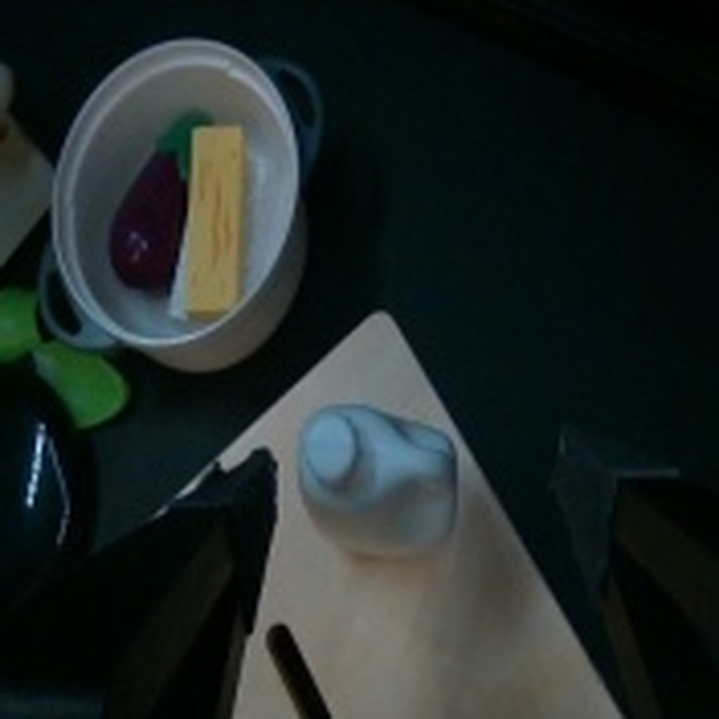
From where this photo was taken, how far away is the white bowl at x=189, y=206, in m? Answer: 0.32m, roughly.
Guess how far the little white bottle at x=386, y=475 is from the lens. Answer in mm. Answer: The little white bottle at x=386, y=475 sits about 139mm away.
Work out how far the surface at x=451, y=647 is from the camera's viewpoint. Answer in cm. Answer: I'd estimate 19cm.
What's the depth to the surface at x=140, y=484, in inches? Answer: Approximately 13in.
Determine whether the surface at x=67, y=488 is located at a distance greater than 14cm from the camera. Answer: yep
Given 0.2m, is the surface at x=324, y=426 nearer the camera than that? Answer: yep
